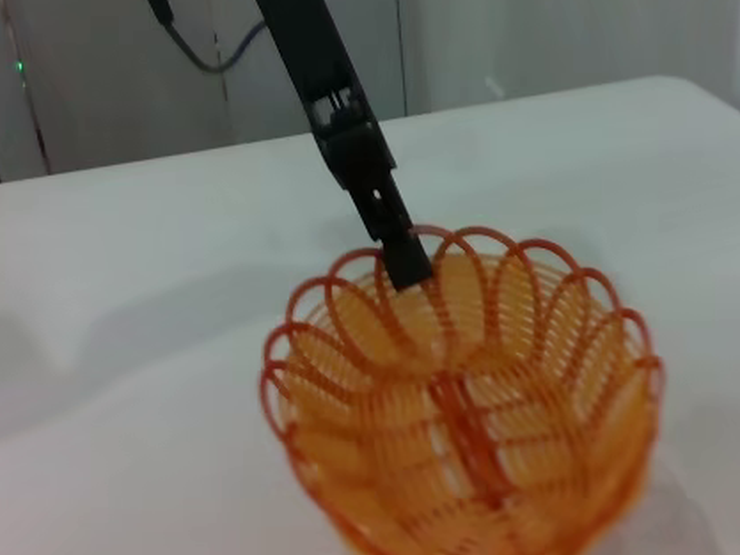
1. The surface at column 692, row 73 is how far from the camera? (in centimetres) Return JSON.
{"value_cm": 106.4}
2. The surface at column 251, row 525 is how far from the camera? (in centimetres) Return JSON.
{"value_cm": 46.5}
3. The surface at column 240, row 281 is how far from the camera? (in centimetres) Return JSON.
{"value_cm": 63.8}
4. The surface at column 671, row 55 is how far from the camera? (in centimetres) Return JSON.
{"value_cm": 109.6}
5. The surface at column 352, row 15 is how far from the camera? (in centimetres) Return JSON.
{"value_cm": 202.1}
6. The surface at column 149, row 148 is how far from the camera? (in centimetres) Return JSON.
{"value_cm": 204.4}
